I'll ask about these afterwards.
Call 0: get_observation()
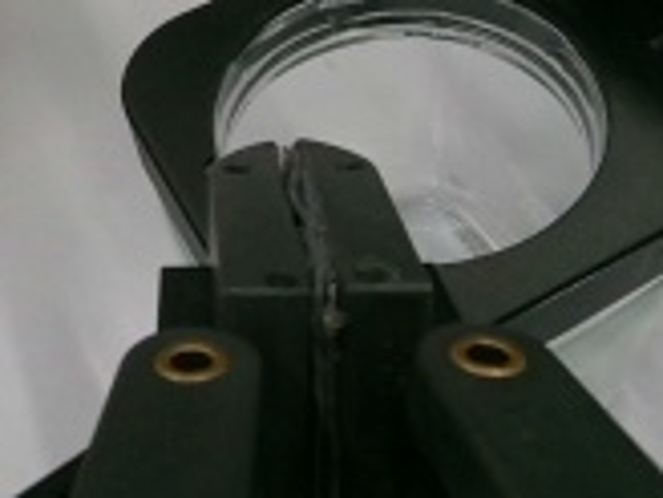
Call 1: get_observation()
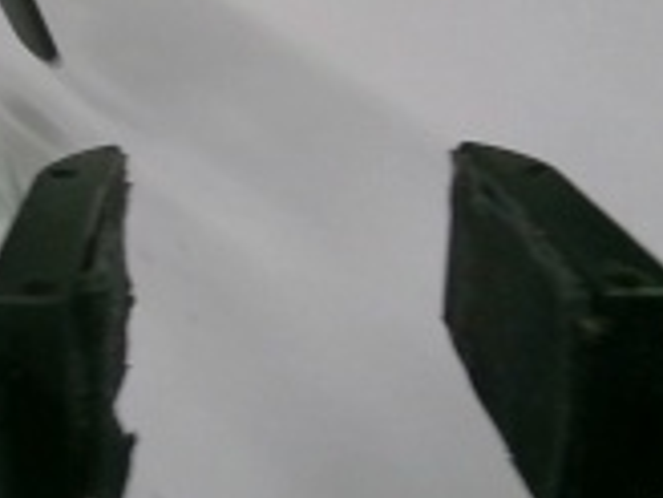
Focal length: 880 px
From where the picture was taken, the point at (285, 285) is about 22.6 cm away.
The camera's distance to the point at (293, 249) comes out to 23.1 cm.
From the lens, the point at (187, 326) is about 21.7 cm away.
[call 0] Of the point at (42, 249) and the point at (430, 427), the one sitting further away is the point at (42, 249).
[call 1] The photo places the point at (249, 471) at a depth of 20.0 cm.
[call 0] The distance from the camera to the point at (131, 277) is 21.2 cm.
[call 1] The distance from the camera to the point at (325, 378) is 21.3 cm.
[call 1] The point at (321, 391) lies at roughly 21.2 cm from the camera.
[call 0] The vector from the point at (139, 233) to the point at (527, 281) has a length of 14.0 cm.
